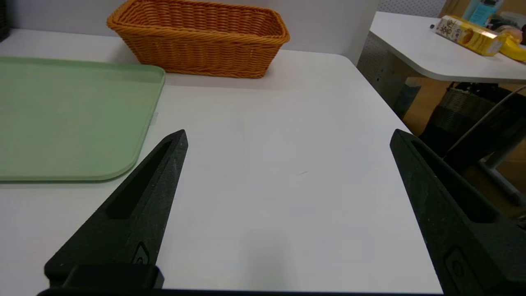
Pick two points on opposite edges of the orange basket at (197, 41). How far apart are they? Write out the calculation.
Physical size: about 26.0 cm
Edges: (114, 31), (283, 45)
Apparent size = sqrt((283 - 114)^2 + (45 - 31)^2) = 170 px
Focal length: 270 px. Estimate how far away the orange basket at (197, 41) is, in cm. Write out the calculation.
Distance from the camera = focal length * physical size / apparent size = 270 * 26.0 / 170 = 41.3 cm
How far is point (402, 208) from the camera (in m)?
0.304
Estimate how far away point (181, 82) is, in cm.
46.2
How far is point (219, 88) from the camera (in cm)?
46.3
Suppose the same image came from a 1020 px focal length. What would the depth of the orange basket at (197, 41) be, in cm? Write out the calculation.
Distance from the camera = focal length * physical size / apparent size = 1020 * 26.0 / 170 = 156.0 cm
